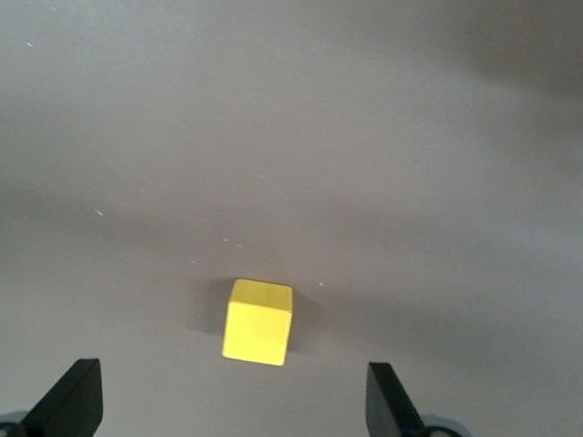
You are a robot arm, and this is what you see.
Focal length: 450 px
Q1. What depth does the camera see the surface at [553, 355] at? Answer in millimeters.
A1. 414 millimeters, roughly.

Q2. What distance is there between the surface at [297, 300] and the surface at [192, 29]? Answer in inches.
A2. My estimate is 9.4 inches.

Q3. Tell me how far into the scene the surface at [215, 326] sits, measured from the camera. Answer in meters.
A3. Roughly 0.408 meters.

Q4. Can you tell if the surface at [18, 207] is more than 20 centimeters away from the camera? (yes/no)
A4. yes

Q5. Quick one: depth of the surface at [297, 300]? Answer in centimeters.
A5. 40.1 centimeters.

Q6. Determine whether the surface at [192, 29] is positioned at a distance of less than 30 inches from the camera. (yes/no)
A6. yes

